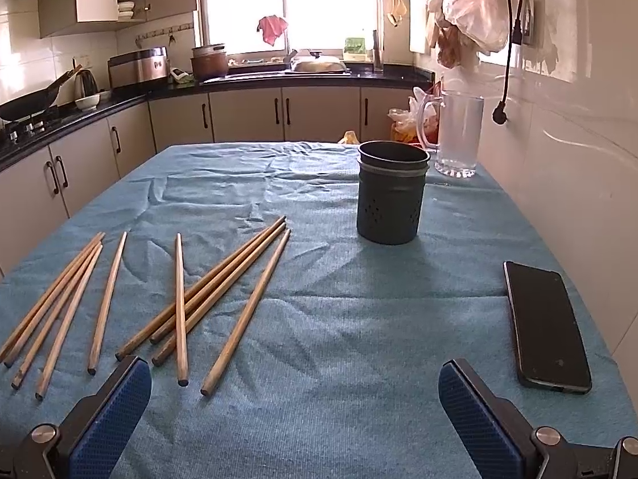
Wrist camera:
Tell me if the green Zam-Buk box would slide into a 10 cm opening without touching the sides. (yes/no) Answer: This photo doesn't show any green Zam-Buk box.
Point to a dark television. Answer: This photo doesn't show any dark television.
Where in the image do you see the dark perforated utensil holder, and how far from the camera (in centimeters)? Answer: (392, 196), 35.5 cm
